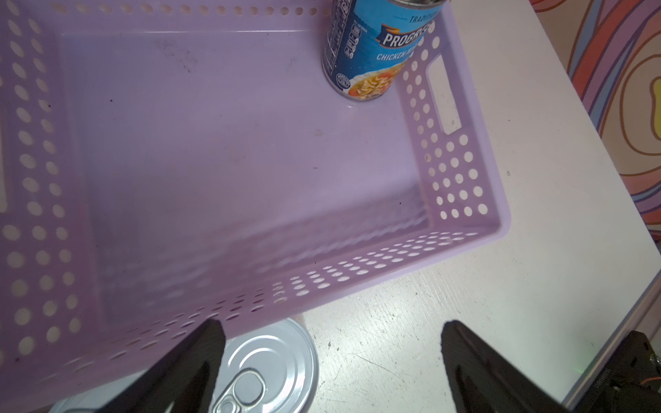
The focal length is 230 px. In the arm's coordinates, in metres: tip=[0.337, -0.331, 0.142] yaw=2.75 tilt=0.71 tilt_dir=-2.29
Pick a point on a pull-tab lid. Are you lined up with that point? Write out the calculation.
Pull-tab lid: pixel (267, 365)
Where the gripper would land, going straight down: (311, 308)
Offset right in the picture ≈ -0.023 m
Offset up in the picture ≈ -0.036 m
Picture right, in the arm's axes = (cos(yaw), sin(yaw)) = (cos(2.75), sin(2.75)) = (-0.924, 0.382)
Picture up, in the arm's axes = (-sin(yaw), cos(yaw)) = (-0.382, -0.924)
Move = offset right · picture right + offset up · picture up = -0.023 · (-0.924, 0.382) + (-0.036) · (-0.382, -0.924) = (0.035, 0.024) m
Target = tip + move = (0.337, -0.331) + (0.035, 0.024) = (0.372, -0.307) m
Length of the move = √(0.035² + 0.024²) = 0.042 m
Lined up (within 0.02 m)? 0.042 ≥ 0.02, so no
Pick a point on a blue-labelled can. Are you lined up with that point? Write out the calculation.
Blue-labelled can: pixel (369, 54)
Where the gripper would land, going straight down: (311, 308)
Offset right in the picture ≈ 0.047 m
Offset up in the picture ≈ 0.182 m
Picture right, in the arm's axes = (cos(yaw), sin(yaw)) = (cos(2.75), sin(2.75)) = (-0.924, 0.382)
Picture up, in the arm's axes = (-sin(yaw), cos(yaw)) = (-0.382, -0.924)
Move = offset right · picture right + offset up · picture up = 0.047 · (-0.924, 0.382) + 0.182 · (-0.382, -0.924) = (-0.113, -0.150) m
Target = tip + move = (0.337, -0.331) + (-0.113, -0.150) = (0.224, -0.481) m
Length of the move = √((-0.113)² + (-0.150)²) = 0.188 m
Lined up (within 0.02 m)? 0.188 ≥ 0.02, so no
